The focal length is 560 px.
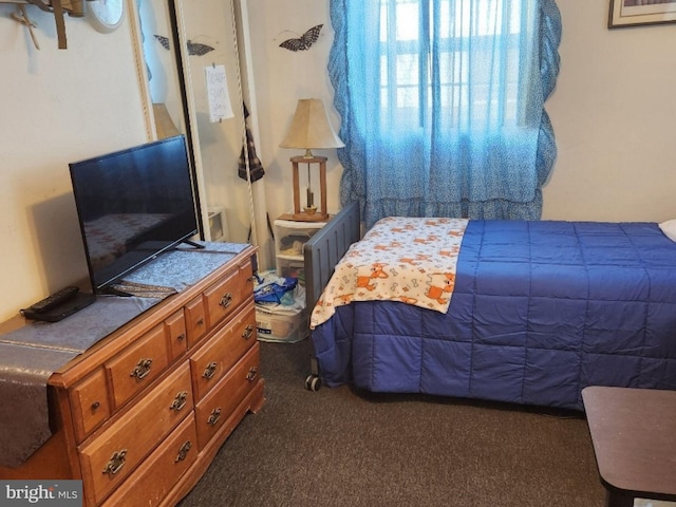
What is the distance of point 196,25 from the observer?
9.23 ft

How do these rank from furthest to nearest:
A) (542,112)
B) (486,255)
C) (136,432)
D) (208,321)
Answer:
(542,112) > (486,255) > (208,321) > (136,432)

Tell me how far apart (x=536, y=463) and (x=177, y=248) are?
1.63m

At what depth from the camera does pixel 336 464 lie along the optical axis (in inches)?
83.7

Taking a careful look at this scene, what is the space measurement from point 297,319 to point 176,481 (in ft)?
4.20

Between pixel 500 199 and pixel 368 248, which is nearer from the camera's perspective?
pixel 368 248

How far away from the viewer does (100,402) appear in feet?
4.91

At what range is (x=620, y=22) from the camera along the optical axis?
286 centimetres

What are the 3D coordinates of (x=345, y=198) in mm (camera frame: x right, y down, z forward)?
(49, -340, 3432)

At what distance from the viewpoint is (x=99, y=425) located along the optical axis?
1509mm

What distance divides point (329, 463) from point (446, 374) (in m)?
0.64

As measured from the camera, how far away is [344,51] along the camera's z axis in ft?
10.5

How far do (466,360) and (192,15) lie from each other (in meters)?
2.10

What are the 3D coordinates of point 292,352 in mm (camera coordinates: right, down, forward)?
(-246, 528, 2988)

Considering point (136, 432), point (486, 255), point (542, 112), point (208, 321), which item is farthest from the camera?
point (542, 112)

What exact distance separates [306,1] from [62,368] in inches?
102

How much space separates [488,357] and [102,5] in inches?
81.1

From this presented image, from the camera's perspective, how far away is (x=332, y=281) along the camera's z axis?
2500mm

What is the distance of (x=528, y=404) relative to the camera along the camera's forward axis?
2.39 m

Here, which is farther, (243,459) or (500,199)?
(500,199)

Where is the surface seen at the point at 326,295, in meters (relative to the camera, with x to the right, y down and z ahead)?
(-0.05, 0.18, 2.48)

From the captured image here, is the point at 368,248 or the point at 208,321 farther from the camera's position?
the point at 368,248

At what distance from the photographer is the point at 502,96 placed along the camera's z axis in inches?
119
